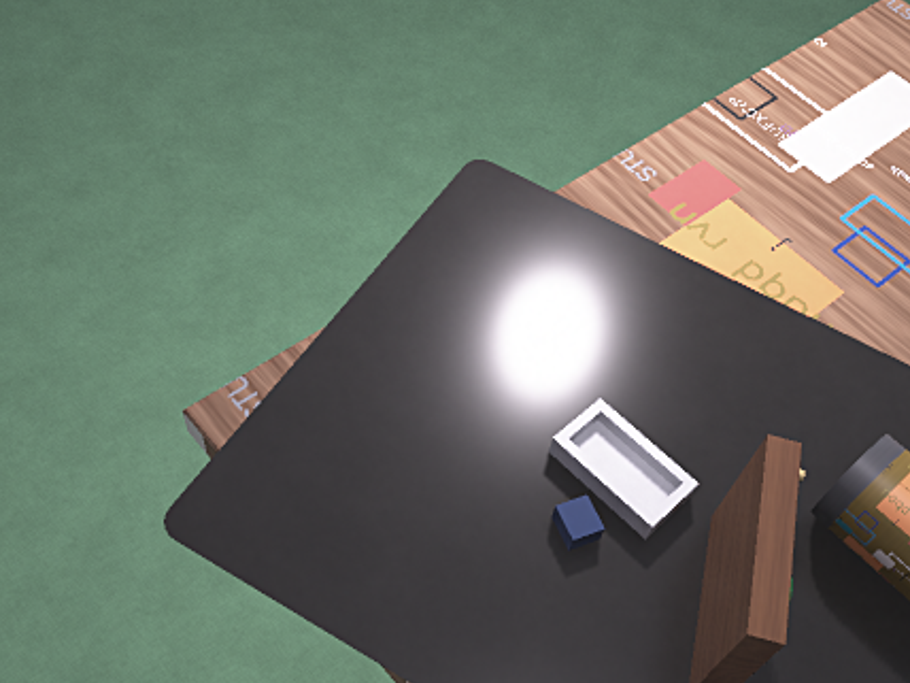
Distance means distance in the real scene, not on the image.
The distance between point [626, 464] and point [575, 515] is 59 millimeters.
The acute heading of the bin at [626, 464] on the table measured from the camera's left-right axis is 46°.
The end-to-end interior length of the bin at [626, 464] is 73 millimeters.
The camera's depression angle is 53°.
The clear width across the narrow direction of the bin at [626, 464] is 33 millimeters.
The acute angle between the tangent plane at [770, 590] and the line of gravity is 90°.
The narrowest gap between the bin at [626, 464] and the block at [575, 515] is 13 millimeters.
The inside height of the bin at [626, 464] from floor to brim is 11 millimeters.
